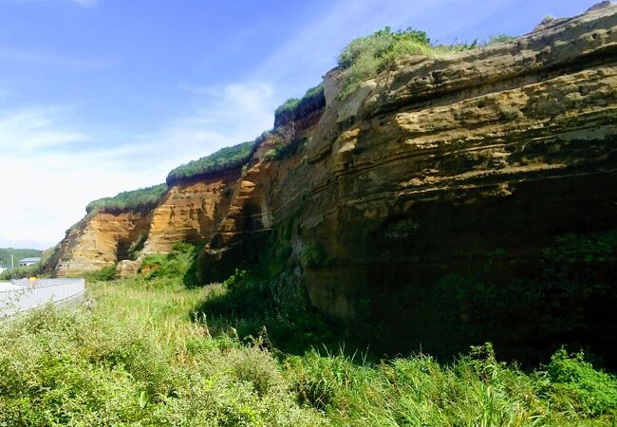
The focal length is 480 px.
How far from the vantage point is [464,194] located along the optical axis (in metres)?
8.08

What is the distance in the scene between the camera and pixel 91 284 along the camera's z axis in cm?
2984

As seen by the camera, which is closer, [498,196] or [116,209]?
[498,196]

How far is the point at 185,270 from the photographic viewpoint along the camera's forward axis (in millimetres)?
28031

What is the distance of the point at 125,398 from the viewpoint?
5.86 meters

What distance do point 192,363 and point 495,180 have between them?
265 inches

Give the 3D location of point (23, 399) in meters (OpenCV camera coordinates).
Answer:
(-3.38, 2.20, 5.68)

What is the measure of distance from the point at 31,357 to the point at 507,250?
7128 millimetres

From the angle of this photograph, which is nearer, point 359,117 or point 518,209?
point 518,209

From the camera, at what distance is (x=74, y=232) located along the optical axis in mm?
42625

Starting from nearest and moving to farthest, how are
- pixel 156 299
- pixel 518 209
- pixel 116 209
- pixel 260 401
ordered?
pixel 260 401, pixel 518 209, pixel 156 299, pixel 116 209

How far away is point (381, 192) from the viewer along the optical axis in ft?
30.4

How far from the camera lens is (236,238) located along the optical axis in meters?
22.3

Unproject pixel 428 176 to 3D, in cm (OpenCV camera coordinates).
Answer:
(214, -67, 855)

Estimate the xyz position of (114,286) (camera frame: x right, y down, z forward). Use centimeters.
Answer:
(-1079, 404, 2664)

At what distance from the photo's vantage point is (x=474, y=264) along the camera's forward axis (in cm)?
793

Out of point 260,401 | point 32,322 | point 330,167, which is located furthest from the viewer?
point 330,167

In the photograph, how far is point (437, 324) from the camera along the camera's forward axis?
26.9 feet

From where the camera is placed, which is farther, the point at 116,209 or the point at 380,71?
the point at 116,209

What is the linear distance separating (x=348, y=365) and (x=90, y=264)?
3478cm

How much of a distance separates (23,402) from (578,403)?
6858mm

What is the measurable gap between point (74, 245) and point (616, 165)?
41595 mm

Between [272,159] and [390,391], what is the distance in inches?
667
